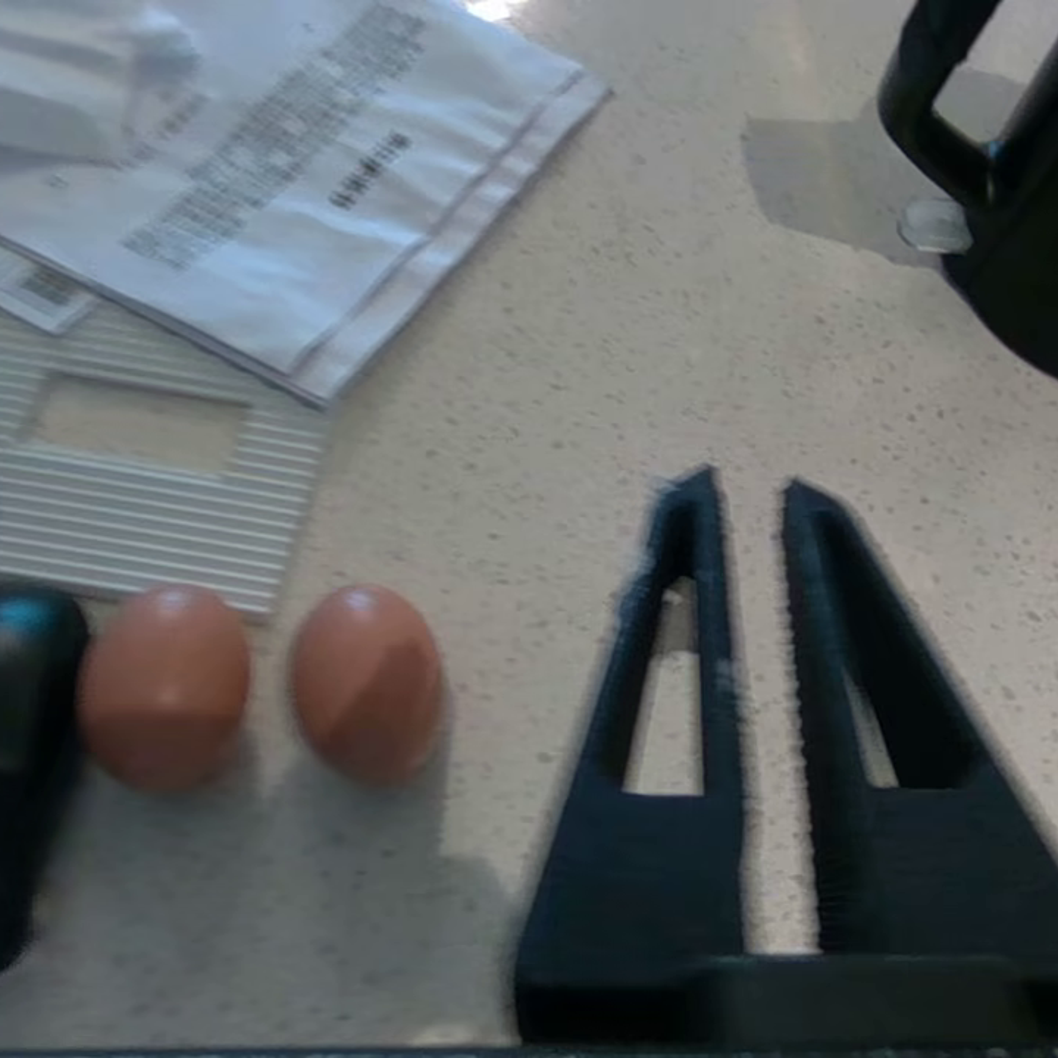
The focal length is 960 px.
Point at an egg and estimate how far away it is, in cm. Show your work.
Position in the image: (168, 656)
Opposite edges: (152, 791), (175, 585)
Size in pixels = √((175 − 152)² + (791 − 585)²) = 207 px
Actual size ≈ 5.8 cm
Depth = focal length × actual size ÷ size in pixels = 960 × 5.8 ÷ 207 = 26.9 cm
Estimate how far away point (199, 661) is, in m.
0.268
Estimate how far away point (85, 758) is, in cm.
28.6
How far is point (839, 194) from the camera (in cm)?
42.7
